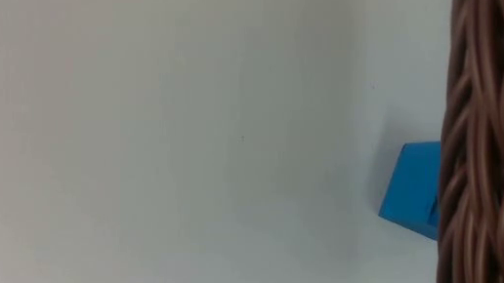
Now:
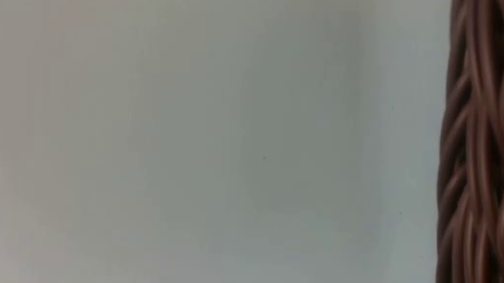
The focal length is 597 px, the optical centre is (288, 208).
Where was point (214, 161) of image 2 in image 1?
[193, 139]
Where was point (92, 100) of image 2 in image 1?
[66, 74]
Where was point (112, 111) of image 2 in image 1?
[87, 87]
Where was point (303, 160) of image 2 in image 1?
[284, 139]
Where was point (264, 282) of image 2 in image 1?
[244, 262]
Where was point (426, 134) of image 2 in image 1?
[408, 114]
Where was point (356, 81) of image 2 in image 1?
[337, 59]
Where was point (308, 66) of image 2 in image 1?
[289, 43]
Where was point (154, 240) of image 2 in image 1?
[132, 219]
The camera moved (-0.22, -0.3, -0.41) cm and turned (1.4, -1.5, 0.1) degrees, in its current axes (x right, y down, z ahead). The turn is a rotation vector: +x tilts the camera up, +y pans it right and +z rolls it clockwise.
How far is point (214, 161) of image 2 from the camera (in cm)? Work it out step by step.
Match in image 1: (193, 139)
Lens distortion: small
With the camera's turn undone = (193, 139) rotated by (-1.4, 1.5, -0.1) degrees = (209, 154)
Parallax in y = 154 - 161 = -7 px, too small to triangulate
Estimated depth ≈ 33.4 cm
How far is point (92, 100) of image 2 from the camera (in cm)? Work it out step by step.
Match in image 1: (66, 74)
Lens distortion: small
With the camera's turn undone = (66, 74) rotated by (-1.4, 1.5, -0.1) degrees = (84, 91)
Parallax in y = 91 - 100 = -9 px, too small to triangulate
Estimated depth ≈ 30.9 cm
